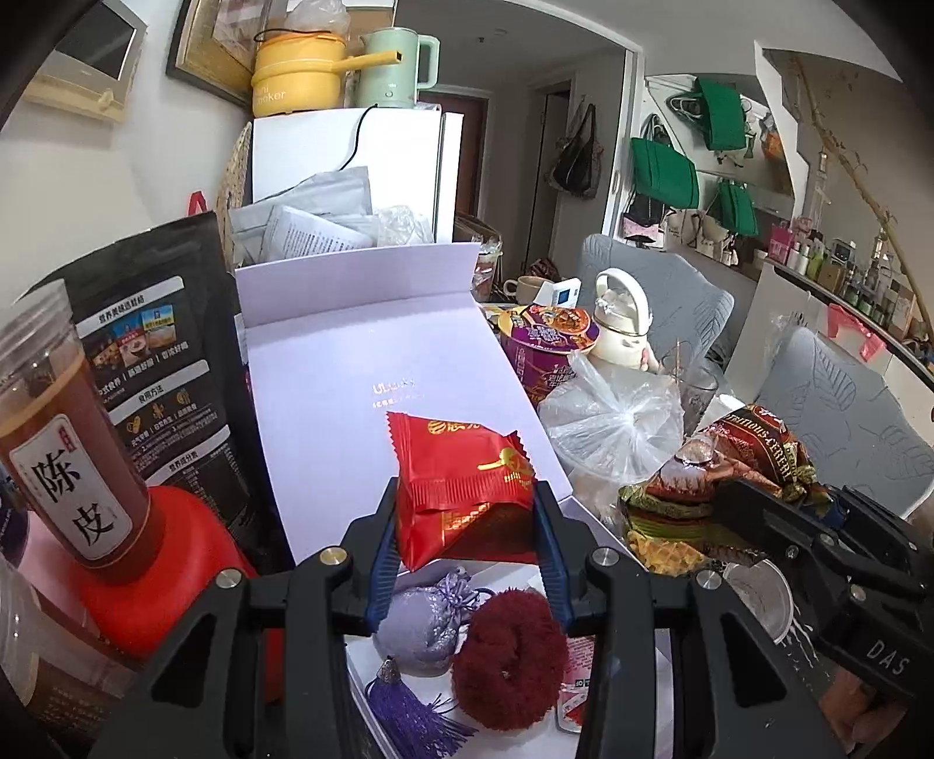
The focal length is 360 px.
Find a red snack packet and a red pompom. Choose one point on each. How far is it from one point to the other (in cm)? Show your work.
Red snack packet: pixel (465, 478), depth ≈ 9.6 cm
Red pompom: pixel (511, 662), depth ≈ 17.7 cm
Offset in the image plane ≈ 14.7 cm
Depth offset = 17.7 − 9.6 = 8.1 cm
Straight-line distance = √(offset in the image plane² + depth offset²) = √(14.7² + 8.1²) = 16.8 cm
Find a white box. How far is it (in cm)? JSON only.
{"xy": [351, 336], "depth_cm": 29.0}
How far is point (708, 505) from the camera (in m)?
0.106
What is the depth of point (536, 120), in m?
2.356
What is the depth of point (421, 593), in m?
0.223
